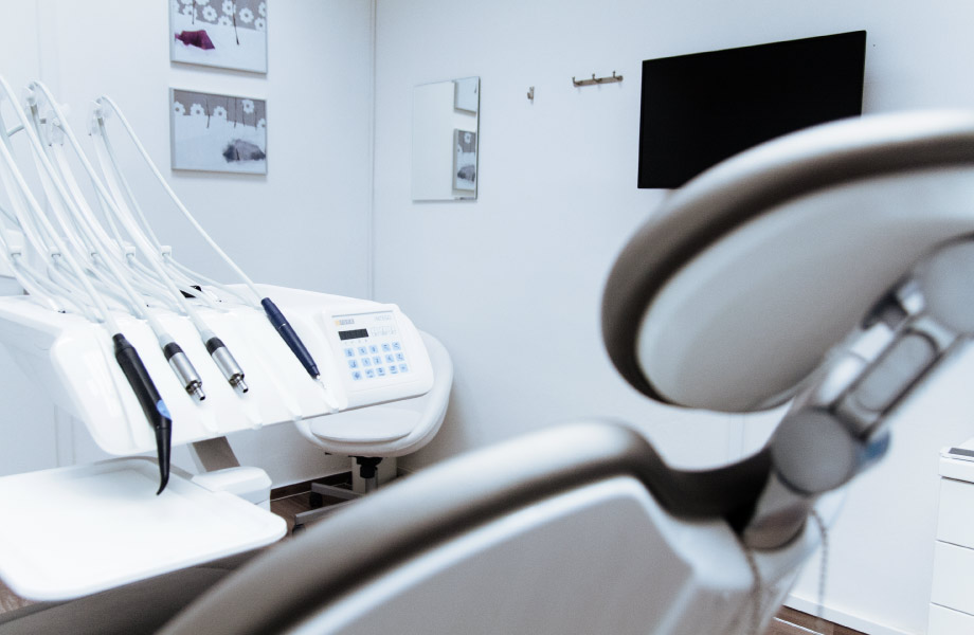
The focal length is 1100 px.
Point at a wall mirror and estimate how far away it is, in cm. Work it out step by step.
Location: (446, 140)
Opposite edges: (440, 200), (451, 79)
Size in pixels = √((451 - 440)² + (200 - 79)²) = 121 px
Real size ≈ 39.9 cm
Distance = focal length × real size / size in pixels = 1100 × 39.9 / 121 = 362.7 cm
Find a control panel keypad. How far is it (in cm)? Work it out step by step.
Location: (373, 347)
Opposite edges: (350, 315), (392, 375)
Size in pixels = √((392 - 350)² + (375 - 315)²) = 73 px
Real size ≈ 12.9 cm
Distance = focal length × real size / size in pixels = 1100 × 12.9 / 73 = 194.4 cm
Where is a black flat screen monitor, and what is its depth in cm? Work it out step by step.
Location: (741, 101)
Opposite edges: (639, 137), (864, 56)
Size in pixels = √((864 - 639)² + (137 - 56)²) = 239 px
Real size ≈ 61.0 cm
Distance = focal length × real size / size in pixels = 1100 × 61.0 / 239 = 280.8 cm
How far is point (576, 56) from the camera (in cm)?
325.9
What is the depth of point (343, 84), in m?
3.823
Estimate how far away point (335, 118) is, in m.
3.810
